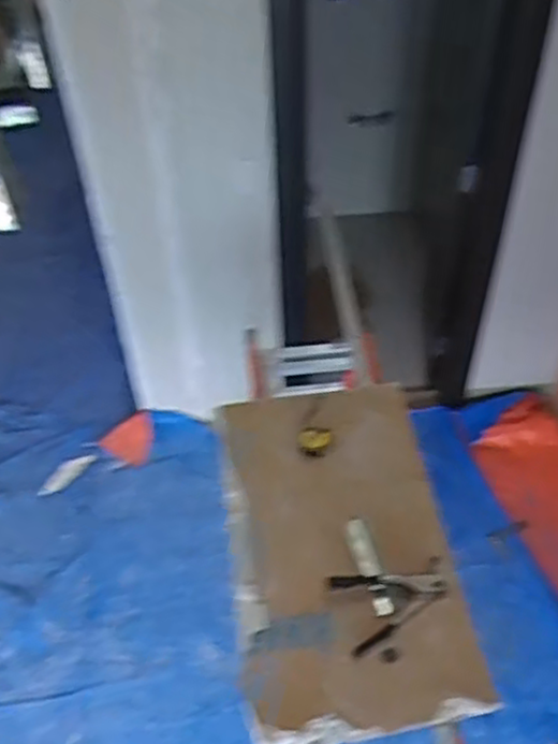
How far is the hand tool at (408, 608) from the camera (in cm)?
158.8
